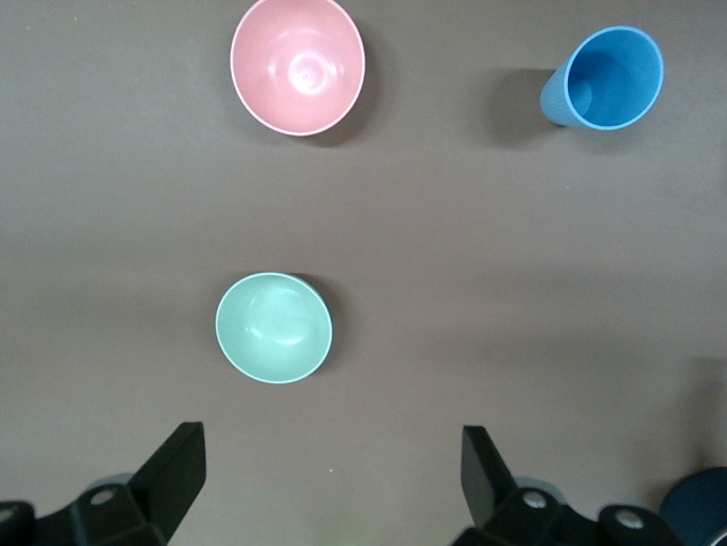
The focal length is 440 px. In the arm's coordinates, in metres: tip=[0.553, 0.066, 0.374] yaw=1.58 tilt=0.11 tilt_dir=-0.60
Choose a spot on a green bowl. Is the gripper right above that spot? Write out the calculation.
Green bowl: at (274, 328)
Spot straight below the gripper: (374, 259)
Gap right in the image: about -0.128 m
Gap up in the image: about -0.087 m
Image right, in the arm's axes = (cos(yaw), sin(yaw)) = (cos(1.58), sin(1.58)) = (-0.009, 1.000)
Image up, in the arm's axes = (-sin(yaw), cos(yaw)) = (-1.000, -0.009)
Move = gap right * image right + gap up * image up = -0.128 * (-0.009, 1.000) + (-0.087) * (-1.000, -0.009) = (0.088, -0.127) m
Target = tip + move = (0.553, 0.066) + (0.088, -0.127) = (0.641, -0.061) m
Length of the move = sqrt(0.088^2 + (-0.127)^2) = 0.155 m
Lined up (within 0.02 m)? 0.155 >= 0.02, so no
